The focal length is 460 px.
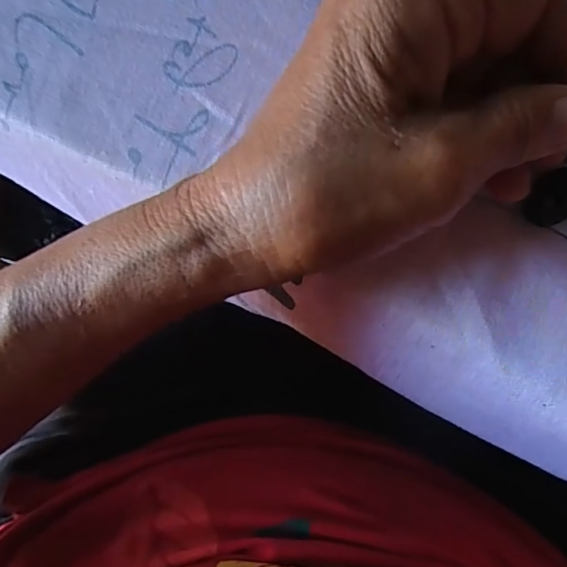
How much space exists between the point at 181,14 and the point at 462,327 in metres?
0.165

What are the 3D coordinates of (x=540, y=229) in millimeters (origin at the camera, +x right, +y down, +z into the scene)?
(100, -21, 167)

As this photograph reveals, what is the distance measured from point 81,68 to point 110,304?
0.374ft

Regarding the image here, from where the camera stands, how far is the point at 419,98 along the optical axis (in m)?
0.123

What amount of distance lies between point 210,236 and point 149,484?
14.2 centimetres

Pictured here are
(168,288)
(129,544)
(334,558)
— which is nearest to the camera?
(168,288)

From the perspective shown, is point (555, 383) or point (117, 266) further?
point (555, 383)

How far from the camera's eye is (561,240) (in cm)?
16.6

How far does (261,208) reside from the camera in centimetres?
12.0

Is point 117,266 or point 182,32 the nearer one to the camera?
point 117,266

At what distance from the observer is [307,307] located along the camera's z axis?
0.203 meters

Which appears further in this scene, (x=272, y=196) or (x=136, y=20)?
(x=136, y=20)

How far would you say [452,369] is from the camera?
18.3cm

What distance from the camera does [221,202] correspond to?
12.5 cm

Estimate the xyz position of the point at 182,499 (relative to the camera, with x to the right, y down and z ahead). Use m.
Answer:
(-0.042, 0.093, 0.197)

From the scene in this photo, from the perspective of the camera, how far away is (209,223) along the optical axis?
0.126 metres

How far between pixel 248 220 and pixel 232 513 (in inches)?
5.03

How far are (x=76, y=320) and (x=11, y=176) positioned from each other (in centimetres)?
12.9

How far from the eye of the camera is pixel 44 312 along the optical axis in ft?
0.470

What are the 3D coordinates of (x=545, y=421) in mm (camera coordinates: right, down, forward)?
(109, 57, 173)

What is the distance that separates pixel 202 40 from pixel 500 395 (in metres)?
0.185

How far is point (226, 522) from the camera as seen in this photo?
0.182 meters

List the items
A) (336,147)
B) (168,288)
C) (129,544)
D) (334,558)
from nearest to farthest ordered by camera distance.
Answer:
(336,147)
(168,288)
(334,558)
(129,544)
